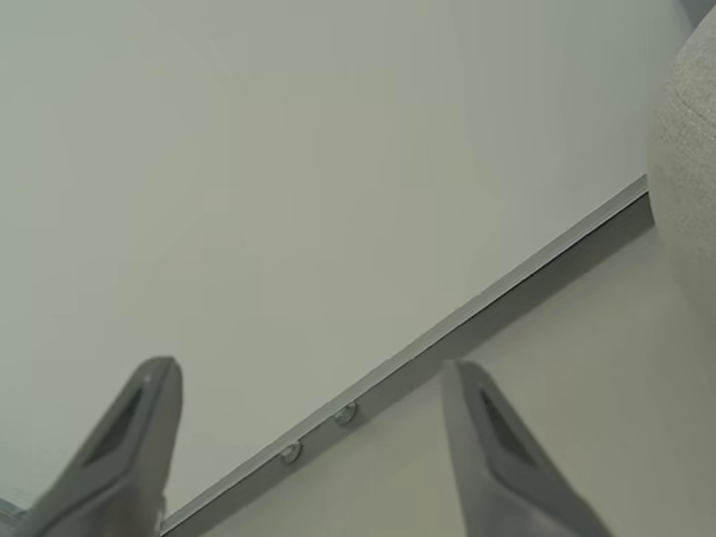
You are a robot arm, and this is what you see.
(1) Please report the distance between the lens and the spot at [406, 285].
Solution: approx. 71.6 cm
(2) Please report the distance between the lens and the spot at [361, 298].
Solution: approx. 71.7 cm
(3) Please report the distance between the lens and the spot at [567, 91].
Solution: approx. 63.4 cm
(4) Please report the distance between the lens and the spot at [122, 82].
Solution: approx. 56.3 cm
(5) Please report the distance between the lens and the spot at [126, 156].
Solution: approx. 59.6 cm
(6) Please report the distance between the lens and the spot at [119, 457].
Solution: approx. 8.3 cm
